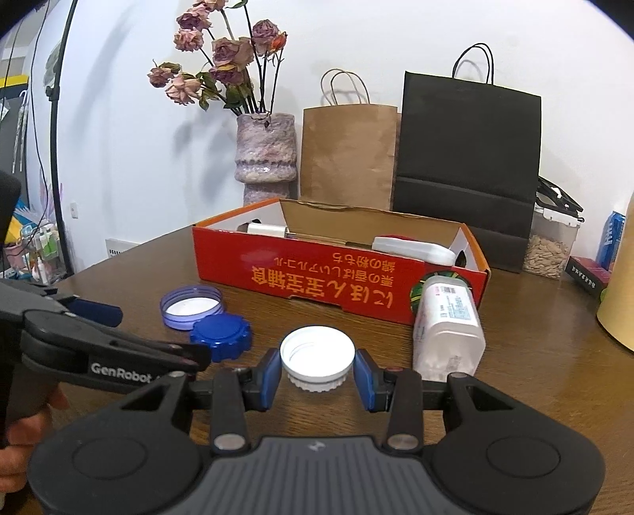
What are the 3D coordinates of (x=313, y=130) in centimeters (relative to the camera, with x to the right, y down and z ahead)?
(-0.9, -32.3, 55.1)

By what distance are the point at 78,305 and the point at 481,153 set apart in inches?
21.84

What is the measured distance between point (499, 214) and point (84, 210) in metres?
1.62

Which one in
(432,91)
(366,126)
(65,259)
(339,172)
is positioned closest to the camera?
(432,91)

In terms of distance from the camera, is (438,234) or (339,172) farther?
(339,172)

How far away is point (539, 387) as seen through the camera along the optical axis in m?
0.19

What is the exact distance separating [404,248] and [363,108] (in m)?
0.35

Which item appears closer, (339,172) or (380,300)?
(380,300)

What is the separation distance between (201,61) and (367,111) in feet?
1.72

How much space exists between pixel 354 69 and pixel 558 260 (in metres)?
0.56

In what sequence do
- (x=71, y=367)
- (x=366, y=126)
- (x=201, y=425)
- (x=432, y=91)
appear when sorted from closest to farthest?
(x=71, y=367) → (x=201, y=425) → (x=432, y=91) → (x=366, y=126)

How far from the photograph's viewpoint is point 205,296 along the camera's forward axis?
0.31 m

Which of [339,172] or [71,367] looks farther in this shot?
[339,172]

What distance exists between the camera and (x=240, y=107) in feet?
1.75

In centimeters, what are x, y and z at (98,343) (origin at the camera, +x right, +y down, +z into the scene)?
(-8.7, 2.3, 9.1)

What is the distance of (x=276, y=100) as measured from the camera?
58.8 centimetres

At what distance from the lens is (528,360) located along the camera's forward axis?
22.5 cm

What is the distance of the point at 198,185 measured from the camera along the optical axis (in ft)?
2.51

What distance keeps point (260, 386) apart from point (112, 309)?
0.18 m

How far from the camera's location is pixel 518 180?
1.246ft

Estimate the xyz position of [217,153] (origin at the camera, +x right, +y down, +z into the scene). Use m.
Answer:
(-0.269, -0.358, 0.702)

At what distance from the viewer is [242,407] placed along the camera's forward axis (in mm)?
71

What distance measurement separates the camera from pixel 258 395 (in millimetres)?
91
